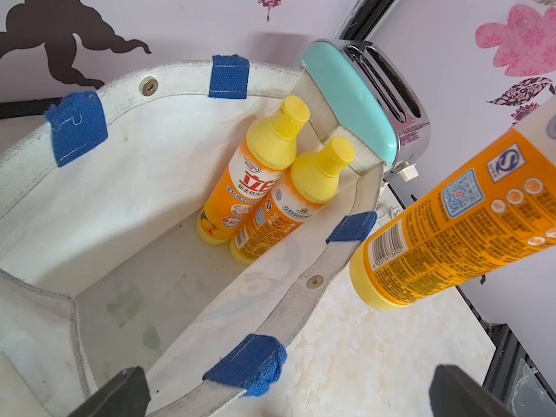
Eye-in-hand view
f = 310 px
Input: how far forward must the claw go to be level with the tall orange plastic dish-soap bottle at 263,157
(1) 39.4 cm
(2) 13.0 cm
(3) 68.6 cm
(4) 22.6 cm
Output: 4
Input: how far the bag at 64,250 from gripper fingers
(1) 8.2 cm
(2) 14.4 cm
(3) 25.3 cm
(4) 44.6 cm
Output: 3
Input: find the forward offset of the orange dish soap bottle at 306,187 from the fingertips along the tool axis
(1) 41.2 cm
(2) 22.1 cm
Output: 2
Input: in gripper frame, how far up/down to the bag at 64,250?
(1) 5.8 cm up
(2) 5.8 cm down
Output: 2
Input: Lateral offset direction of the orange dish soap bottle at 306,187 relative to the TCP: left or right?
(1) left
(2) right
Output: 2
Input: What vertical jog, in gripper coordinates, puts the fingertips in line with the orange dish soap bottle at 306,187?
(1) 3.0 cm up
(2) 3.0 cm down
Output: 2
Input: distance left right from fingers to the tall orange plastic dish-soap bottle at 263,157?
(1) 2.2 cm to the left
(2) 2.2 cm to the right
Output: 1
